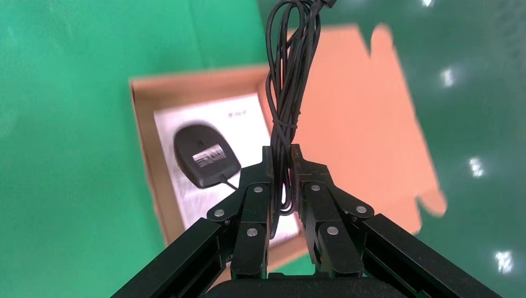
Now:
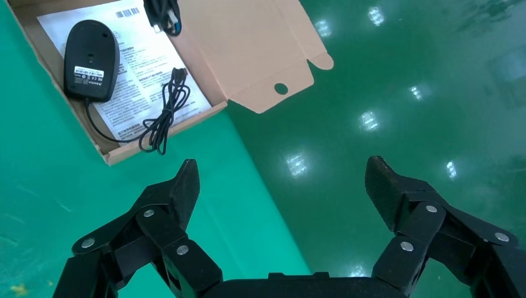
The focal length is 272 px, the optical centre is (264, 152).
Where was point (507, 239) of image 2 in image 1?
on the gripper
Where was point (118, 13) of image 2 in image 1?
[230, 114]
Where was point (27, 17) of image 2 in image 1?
[145, 113]
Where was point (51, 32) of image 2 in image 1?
[161, 131]
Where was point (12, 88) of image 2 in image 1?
[109, 189]
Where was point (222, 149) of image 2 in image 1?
hidden
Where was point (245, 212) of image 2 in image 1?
out of view
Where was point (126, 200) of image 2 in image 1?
out of view
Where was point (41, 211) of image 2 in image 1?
out of view
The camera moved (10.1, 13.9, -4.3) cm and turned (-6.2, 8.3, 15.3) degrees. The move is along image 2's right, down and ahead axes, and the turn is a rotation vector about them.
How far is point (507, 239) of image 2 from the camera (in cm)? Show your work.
In image 1: it moves with the camera, so can't triangulate
Depth by eye ~ 8.7 cm
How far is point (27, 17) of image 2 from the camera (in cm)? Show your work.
In image 1: (145, 113)
Lens distortion: small
With the camera's turn undone = (145, 113) rotated by (6.2, -8.3, -15.3) degrees = (81, 120)
Disparity in y = 120 - 17 = 103 px
Pixels from centre = 120 - 152 = -32 px
Depth = (focal length * move down - pixels from centre * move ahead) / disparity = (272 * 13.9 - (-32) * (-4.3)) / 103 = (3780.8 - 137.6) / 103 = 3643.2 / 103 = 35.4 cm
